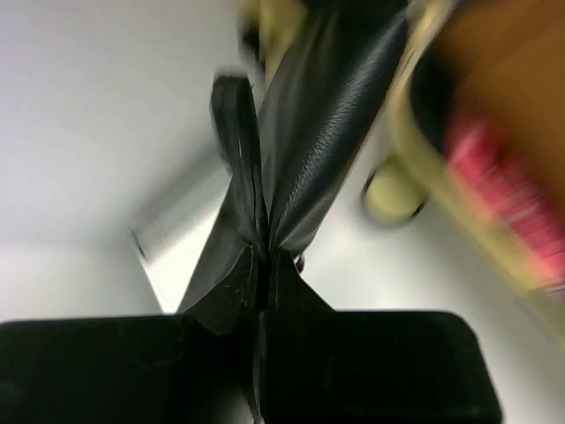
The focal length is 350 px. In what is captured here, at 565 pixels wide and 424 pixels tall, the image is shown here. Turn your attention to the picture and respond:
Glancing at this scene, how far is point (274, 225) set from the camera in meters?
0.126

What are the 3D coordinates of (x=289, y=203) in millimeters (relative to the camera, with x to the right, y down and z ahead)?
(1, -3, 127)

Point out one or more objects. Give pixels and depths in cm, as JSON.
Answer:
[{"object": "black pouch", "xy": [327, 115], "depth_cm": 12.9}]

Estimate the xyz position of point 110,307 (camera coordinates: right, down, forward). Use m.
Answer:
(-0.249, 0.136, 0.489)

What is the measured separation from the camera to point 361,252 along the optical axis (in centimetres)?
36.6

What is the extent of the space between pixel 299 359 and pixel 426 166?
0.254 m

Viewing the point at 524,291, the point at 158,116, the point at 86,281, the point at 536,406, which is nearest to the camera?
the point at 524,291

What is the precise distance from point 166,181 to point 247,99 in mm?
358

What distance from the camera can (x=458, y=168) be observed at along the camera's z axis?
256 mm

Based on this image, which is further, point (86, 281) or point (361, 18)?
point (86, 281)

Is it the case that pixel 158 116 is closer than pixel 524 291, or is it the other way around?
pixel 524 291

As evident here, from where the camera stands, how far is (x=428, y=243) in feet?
1.116

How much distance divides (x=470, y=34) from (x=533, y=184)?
118 millimetres

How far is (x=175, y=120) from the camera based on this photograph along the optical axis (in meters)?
0.381

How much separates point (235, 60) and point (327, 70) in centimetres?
25.1

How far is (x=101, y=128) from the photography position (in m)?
0.341

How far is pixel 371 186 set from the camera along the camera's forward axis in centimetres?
31.9

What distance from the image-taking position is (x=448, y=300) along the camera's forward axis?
0.327m
